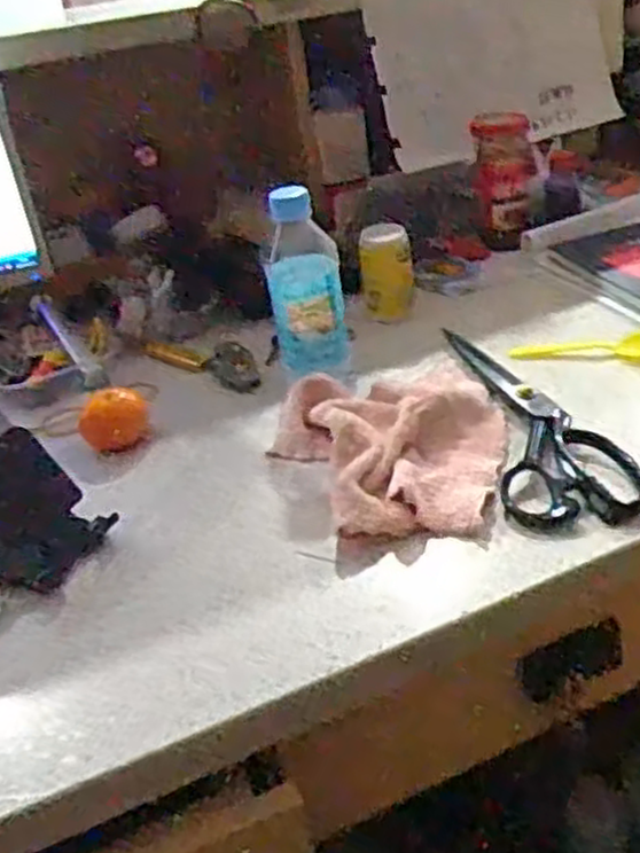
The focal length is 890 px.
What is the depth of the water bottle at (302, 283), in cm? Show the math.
Opposite edges: (290, 185), (317, 375)
Physical size ~ 15.7 cm
Size in the image = sqrt((317 - 290)**2 + (375 - 185)**2) = 192 px
Depth = focal length * physical size / size in the image = 890 * 15.7 / 192 = 72.8 cm
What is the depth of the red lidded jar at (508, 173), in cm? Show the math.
Opposite edges: (500, 113), (514, 248)
Physical size ~ 14.9 cm
Size in the image = sqrt((514 - 500)**2 + (248 - 113)**2) = 136 px
Depth = focal length * physical size / size in the image = 890 * 14.9 / 136 = 97.5 cm
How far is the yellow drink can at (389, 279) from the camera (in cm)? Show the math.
Opposite edges: (382, 223), (391, 322)
Physical size ~ 9.4 cm
Size in the image = sqrt((391 - 382)**2 + (322 - 223)**2) = 99 px
Depth = focal length * physical size / size in the image = 890 * 9.4 / 99 = 84.5 cm
